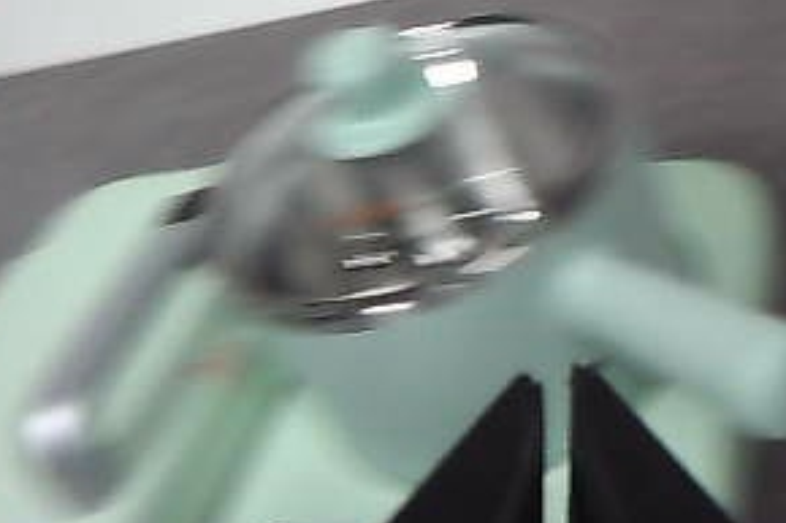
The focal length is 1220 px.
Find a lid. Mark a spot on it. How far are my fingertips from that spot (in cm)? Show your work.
Where the fingertips would meet: pixel (560, 413), depth ≈ 12.3 cm
Lid: pixel (429, 150), depth ≈ 40.9 cm
Forward = object depth − fingertip depth = 40.9 − 12.3 = 28.6 cm
Right of the fingertips ≈ -4.2 cm
Down from the fingertips ≈ -2.0 cm
Distance = √(forward² + right² + down²) = √(28.6² + (-4.2)² + (-2.0)²) = 29.0 cm
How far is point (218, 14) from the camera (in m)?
0.959
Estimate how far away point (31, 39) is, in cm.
102.6
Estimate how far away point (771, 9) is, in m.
0.692
